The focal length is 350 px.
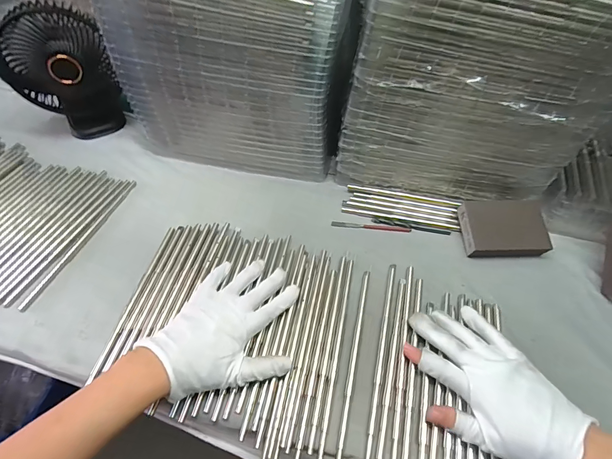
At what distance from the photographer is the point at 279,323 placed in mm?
385

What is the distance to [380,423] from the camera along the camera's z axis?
12.96 inches

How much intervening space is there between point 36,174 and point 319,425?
526 mm

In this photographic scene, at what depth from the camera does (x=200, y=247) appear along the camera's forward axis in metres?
0.44

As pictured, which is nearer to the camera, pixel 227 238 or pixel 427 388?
pixel 427 388

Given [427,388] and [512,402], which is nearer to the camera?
[512,402]

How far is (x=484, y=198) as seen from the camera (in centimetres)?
47.8

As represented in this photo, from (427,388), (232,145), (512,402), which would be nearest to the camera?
(512,402)

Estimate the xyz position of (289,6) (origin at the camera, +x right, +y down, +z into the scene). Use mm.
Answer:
(-17, -229, 353)

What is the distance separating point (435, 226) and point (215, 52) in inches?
13.74

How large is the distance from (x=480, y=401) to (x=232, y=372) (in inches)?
9.09

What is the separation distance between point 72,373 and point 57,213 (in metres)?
0.23

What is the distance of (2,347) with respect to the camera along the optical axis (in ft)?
1.23

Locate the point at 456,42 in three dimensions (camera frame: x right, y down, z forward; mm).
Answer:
(149, -184, 340)

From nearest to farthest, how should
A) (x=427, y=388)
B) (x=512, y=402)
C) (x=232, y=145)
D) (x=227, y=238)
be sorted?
(x=512, y=402), (x=427, y=388), (x=227, y=238), (x=232, y=145)

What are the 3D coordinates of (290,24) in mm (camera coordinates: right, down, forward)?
(-16, -218, 366)

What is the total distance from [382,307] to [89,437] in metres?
0.29

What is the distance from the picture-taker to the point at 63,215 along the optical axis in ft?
1.55

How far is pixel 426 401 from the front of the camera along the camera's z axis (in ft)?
1.11

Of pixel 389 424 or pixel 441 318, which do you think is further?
pixel 441 318

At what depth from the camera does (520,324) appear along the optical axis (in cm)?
38.9

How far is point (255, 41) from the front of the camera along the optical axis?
0.38m

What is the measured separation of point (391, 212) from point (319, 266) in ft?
0.44
